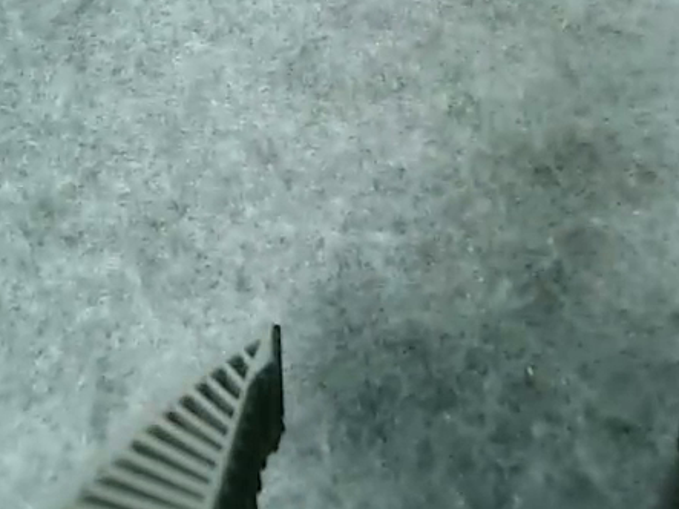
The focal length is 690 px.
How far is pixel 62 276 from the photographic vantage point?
6.21 inches

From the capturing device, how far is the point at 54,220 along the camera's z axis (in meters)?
0.161

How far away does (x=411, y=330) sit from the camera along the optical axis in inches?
5.84

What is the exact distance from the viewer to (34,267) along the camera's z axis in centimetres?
15.9

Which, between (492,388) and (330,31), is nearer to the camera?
(492,388)

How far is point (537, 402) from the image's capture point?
5.62 inches

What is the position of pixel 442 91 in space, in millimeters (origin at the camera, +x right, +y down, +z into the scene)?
(24, -38, 160)

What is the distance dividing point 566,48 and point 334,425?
102 millimetres

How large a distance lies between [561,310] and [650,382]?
22 mm

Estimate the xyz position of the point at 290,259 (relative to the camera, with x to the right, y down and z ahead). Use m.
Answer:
(-0.011, 0.001, 0.154)

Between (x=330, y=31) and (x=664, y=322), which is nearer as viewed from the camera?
(x=664, y=322)

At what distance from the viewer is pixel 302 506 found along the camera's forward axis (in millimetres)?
142

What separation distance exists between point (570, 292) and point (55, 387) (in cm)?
11.3

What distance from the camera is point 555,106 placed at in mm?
158

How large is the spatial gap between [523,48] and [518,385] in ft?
0.257

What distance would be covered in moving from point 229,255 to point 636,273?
0.292 ft

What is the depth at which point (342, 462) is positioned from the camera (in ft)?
0.470

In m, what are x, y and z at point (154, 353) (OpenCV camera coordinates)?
(-0.040, 0.021, 0.152)

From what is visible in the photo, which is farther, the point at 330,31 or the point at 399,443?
the point at 330,31

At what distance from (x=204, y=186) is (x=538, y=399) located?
8.7 cm

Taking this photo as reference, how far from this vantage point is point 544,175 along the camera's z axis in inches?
6.07
